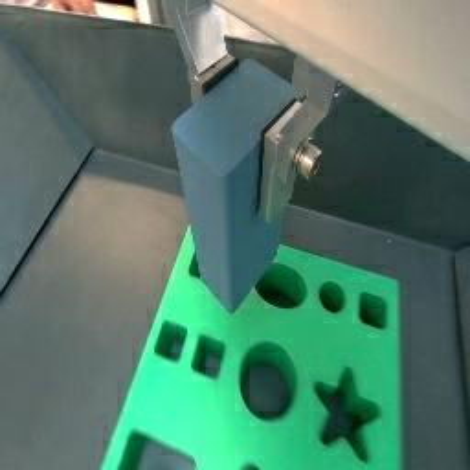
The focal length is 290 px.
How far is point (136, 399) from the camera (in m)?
0.254
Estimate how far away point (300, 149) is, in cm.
11.2
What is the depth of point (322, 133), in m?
0.329
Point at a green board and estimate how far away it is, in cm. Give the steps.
Location: (305, 373)
Opposite edges: (145, 350), (399, 350)
Size in pixels = 399 − 145 = 254 px
Physical size ≈ 23.7 cm
Depth = focal length × physical size / size in pixels = 290 × 23.7 / 254 = 27.1 cm
